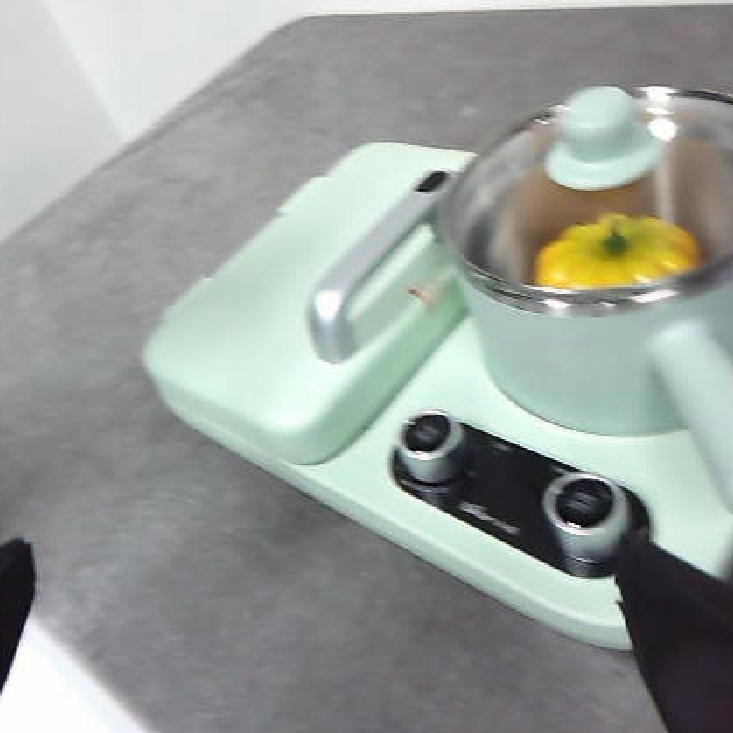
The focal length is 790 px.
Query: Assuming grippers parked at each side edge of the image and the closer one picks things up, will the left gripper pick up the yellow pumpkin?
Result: no
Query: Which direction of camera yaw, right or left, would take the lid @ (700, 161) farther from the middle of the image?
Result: left
